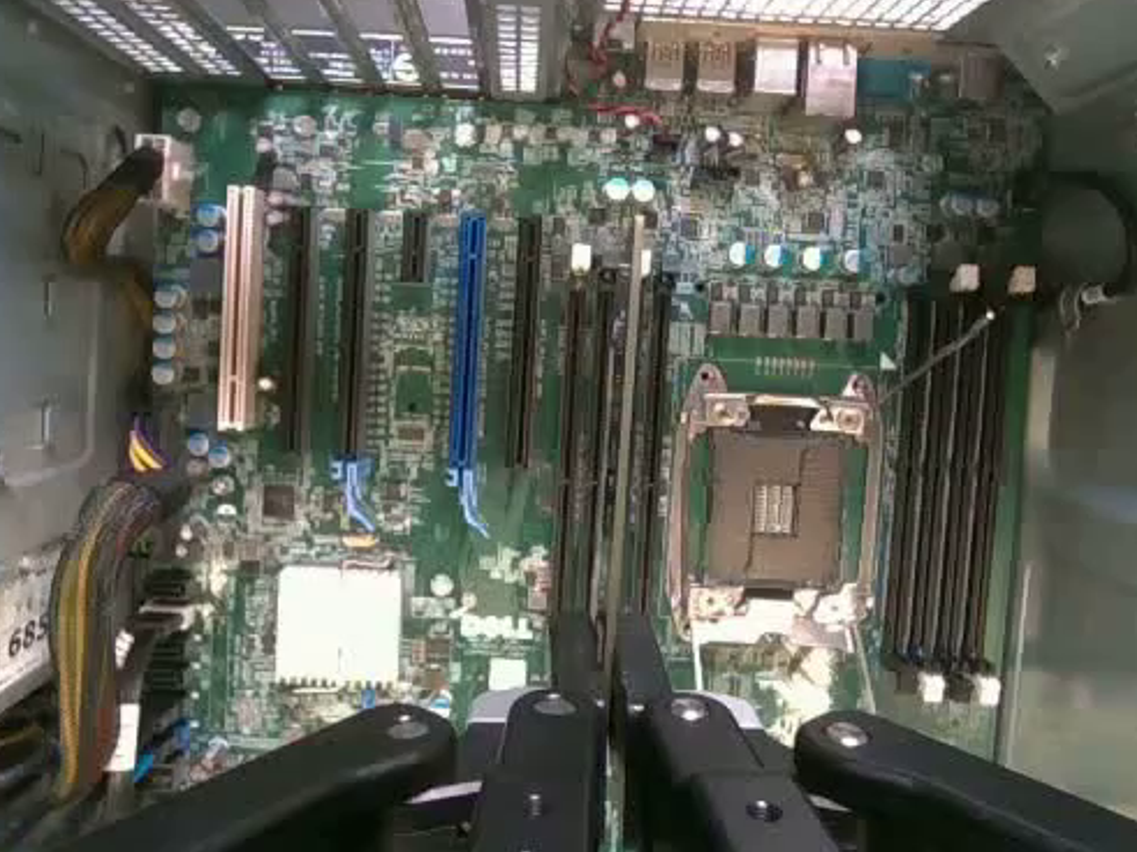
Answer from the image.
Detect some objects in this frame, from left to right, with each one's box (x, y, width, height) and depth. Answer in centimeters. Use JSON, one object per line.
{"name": "black cable bundle", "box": [51, 475, 132, 328], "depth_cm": 25.1}
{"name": "black cable bundle", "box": [60, 146, 104, 178], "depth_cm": 26.1}
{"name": "green motherboard", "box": [155, 83, 887, 695], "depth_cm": 33.2}
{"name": "black memory slot", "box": [280, 206, 37, 245], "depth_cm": 32.2}
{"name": "black memory slot", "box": [338, 208, 35, 250], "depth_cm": 32.2}
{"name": "black memory slot", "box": [398, 211, 30, 71], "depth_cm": 32.4}
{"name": "blue expansion slot", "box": [447, 213, 42, 324], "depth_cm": 32.5}
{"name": "black memory slot", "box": [505, 218, 39, 250], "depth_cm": 32.5}
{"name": "black memory slot", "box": [551, 278, 35, 338], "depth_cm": 32.9}
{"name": "black memory slot", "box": [579, 269, 39, 331], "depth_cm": 33.1}
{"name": "black memory slot", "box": [630, 276, 46, 338], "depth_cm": 32.4}
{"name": "black memory slot", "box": [882, 296, 51, 364], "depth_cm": 33.6}
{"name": "black memory slot", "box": [912, 301, 44, 363], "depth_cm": 33.2}
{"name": "black memory slot", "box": [942, 333, 47, 336], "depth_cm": 33.3}
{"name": "black memory slot", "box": [961, 322, 49, 345], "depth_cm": 33.3}

